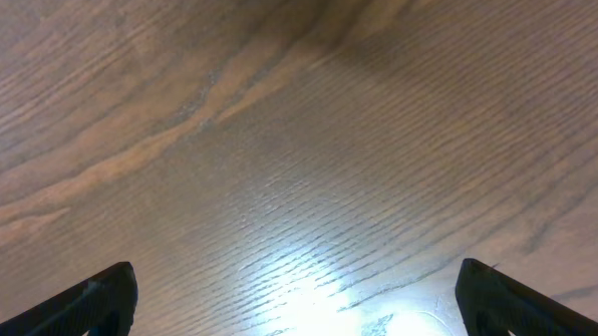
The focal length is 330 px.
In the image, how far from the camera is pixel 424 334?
0.233 meters

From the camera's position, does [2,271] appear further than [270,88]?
Yes

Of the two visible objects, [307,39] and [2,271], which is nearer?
[307,39]

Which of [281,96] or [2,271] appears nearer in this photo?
[281,96]

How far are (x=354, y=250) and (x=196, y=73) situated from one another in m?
0.169

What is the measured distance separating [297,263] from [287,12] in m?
0.176

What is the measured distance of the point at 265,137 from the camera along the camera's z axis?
230mm

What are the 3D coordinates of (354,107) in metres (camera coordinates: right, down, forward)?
(0.038, -0.041, 0.222)

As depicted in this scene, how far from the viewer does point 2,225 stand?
10.30 inches

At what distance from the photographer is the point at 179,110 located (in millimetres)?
235

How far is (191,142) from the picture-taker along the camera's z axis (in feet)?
0.777

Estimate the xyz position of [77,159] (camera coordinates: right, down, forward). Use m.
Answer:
(-0.172, -0.006, 0.248)

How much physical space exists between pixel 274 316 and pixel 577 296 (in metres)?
0.208

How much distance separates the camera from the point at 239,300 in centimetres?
24.6

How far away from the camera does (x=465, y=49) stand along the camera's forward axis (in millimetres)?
210

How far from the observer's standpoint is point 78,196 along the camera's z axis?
9.90 inches

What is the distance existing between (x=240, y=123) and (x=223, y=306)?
13.9 centimetres

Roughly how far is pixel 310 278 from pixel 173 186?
12.3 cm

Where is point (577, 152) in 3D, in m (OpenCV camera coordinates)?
(0.179, -0.010, 0.209)

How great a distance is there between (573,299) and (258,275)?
0.708 feet

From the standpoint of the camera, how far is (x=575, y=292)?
0.219 meters
